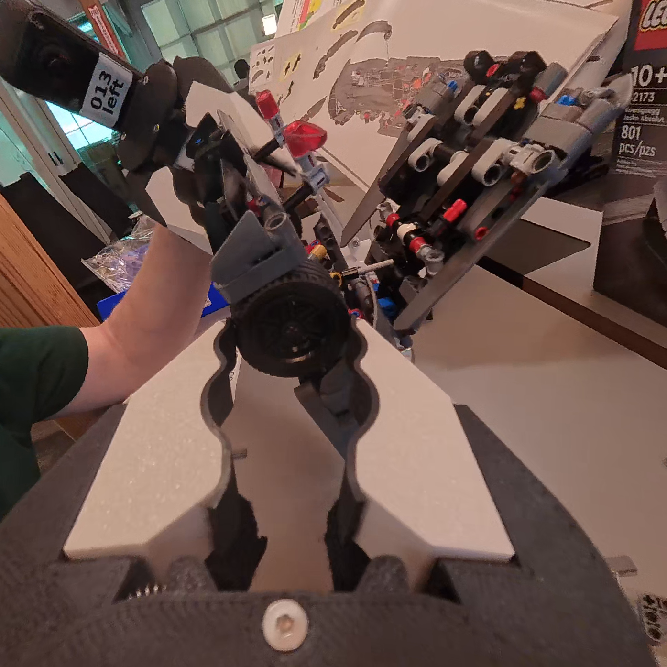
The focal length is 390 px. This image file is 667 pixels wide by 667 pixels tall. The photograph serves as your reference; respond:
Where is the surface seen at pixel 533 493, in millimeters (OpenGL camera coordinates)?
(36, -30, -74)

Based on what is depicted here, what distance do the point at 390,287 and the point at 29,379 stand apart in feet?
1.337

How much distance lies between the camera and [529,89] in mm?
151

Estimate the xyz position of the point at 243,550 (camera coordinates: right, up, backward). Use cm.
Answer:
(-7.7, -18.1, -30.0)

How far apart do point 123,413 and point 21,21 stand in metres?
0.246

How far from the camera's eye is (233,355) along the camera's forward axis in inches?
4.88

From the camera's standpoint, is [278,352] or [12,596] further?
[278,352]

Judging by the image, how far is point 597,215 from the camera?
1.889 ft

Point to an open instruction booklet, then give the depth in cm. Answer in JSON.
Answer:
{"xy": [452, 49], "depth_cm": 40.9}

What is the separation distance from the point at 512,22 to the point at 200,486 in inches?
18.59

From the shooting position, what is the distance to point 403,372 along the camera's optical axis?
10.5cm

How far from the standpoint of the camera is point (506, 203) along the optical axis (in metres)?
0.144

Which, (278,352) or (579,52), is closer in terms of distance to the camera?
(278,352)

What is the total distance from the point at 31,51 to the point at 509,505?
30.5 cm

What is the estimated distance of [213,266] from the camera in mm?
119

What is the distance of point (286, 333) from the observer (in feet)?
0.430

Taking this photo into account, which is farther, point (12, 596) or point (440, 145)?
point (440, 145)

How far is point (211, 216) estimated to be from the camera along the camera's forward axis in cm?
13.5
